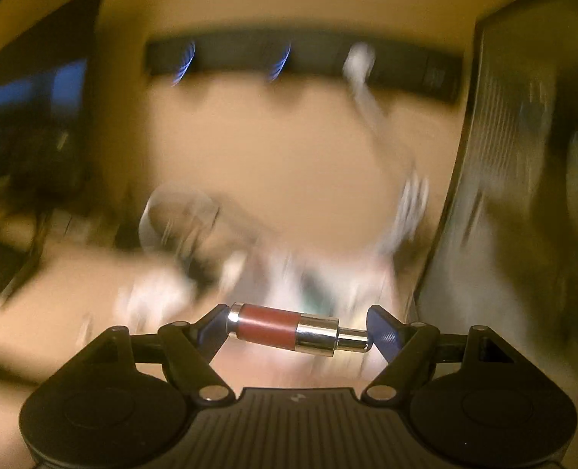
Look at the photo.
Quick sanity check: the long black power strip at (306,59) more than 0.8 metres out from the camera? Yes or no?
no
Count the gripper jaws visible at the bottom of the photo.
There are two gripper jaws.
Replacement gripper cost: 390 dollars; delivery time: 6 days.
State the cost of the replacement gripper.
The replacement gripper costs 390 dollars.
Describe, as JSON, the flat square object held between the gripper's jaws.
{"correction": "The object between the jaws is not flat and square; it is a slim cylinder.", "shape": "cylindrical"}
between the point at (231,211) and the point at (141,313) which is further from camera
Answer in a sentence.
The farther one is the point at (231,211).
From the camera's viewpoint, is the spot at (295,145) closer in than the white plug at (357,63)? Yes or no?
no
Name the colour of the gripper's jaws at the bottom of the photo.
Black
